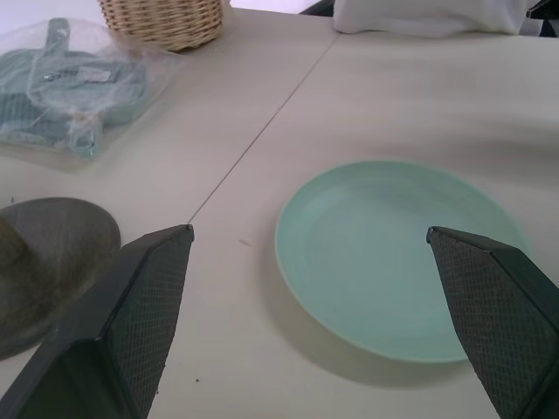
the spot at pixel (530, 272) depth estimate:
69 mm
the spot at pixel (359, 264) depth estimate:
276 mm
the spot at pixel (15, 243) depth estimate:
274 mm
the spot at pixel (140, 308) depth estimate:
66 mm
the spot at pixel (45, 32) depth estimate:
528 mm
the spot at pixel (348, 257) depth estimate:
281 mm
camera range to the spot at pixel (4, 398):
52 mm
